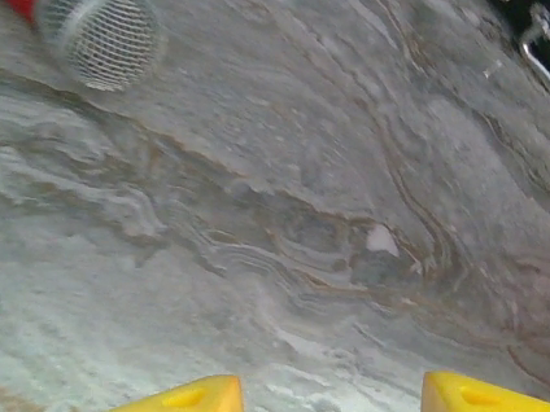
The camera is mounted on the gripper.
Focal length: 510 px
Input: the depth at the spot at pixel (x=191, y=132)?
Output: 26.8 cm.
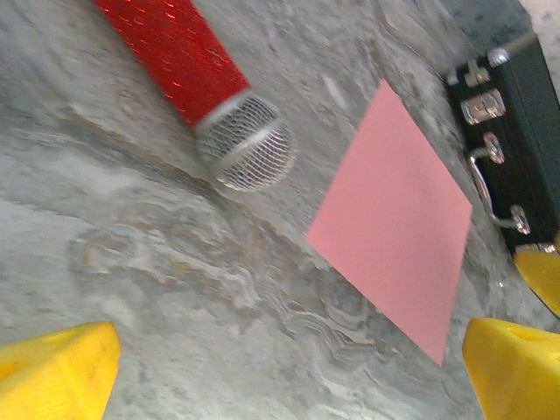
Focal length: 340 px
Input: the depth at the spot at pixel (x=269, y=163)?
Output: 17.2 cm.
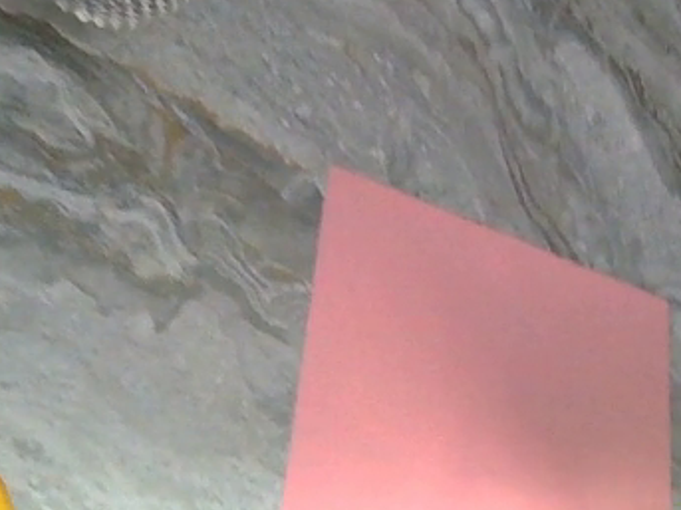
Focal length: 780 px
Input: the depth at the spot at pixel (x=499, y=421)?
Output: 28.4 cm.
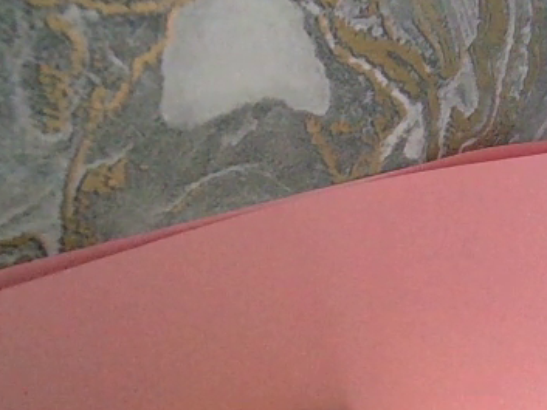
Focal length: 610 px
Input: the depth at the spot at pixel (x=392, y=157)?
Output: 8.3 cm.
